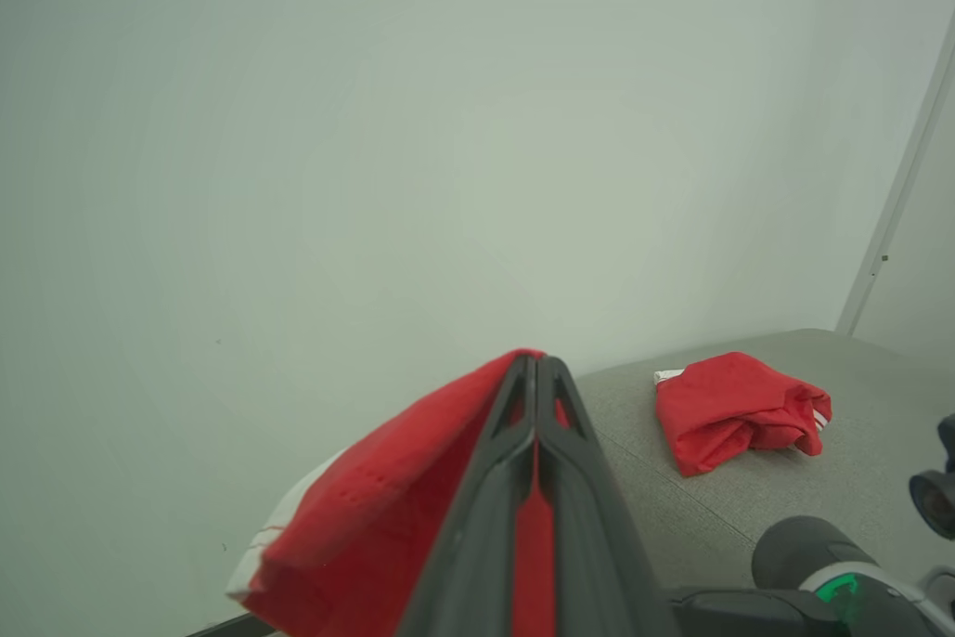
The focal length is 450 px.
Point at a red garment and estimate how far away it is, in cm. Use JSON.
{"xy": [733, 407], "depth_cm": 52.0}
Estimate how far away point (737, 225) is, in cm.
93.9
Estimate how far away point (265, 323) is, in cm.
46.2
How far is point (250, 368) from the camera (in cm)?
47.1
